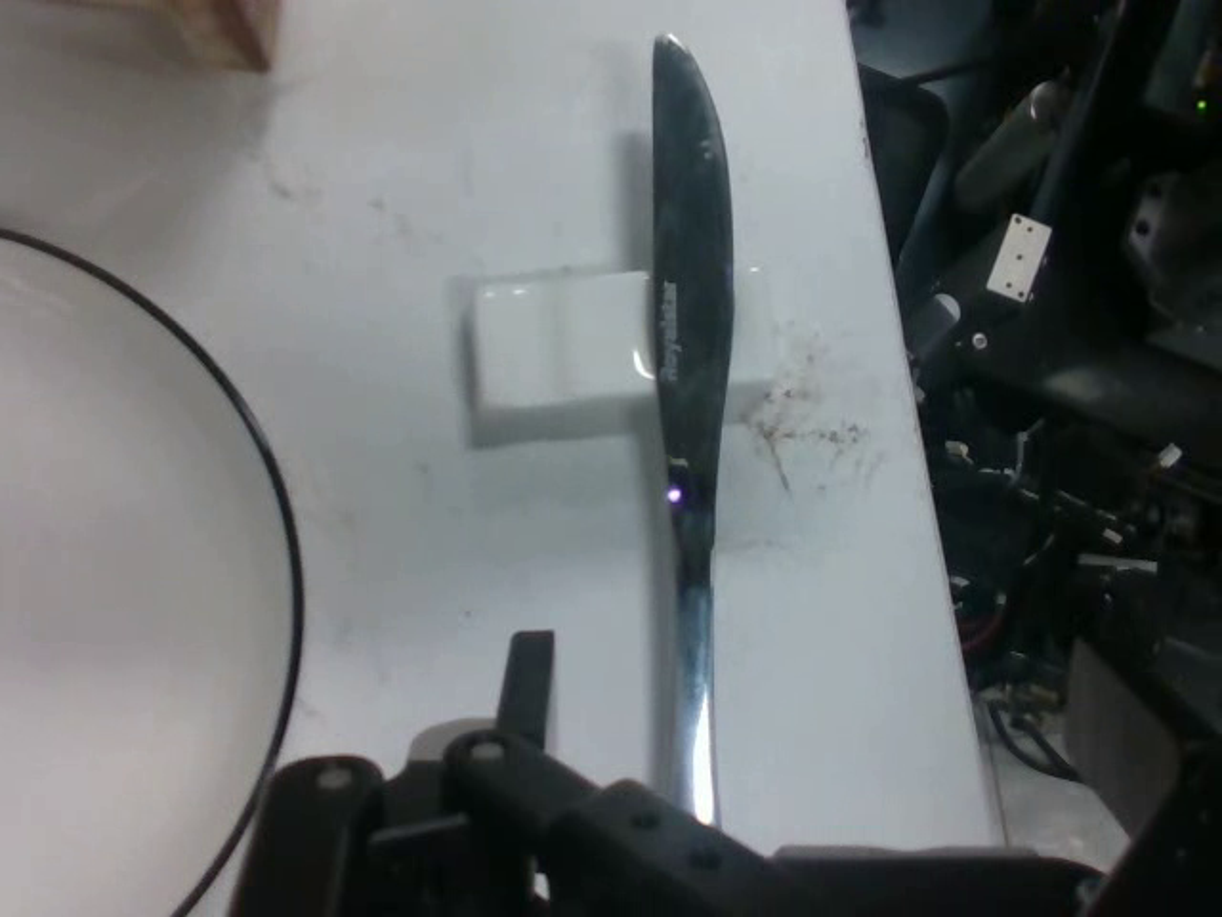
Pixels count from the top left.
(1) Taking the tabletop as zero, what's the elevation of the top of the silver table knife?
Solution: ~1.0 inches
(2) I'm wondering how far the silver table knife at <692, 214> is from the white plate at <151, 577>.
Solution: ~6.0 inches
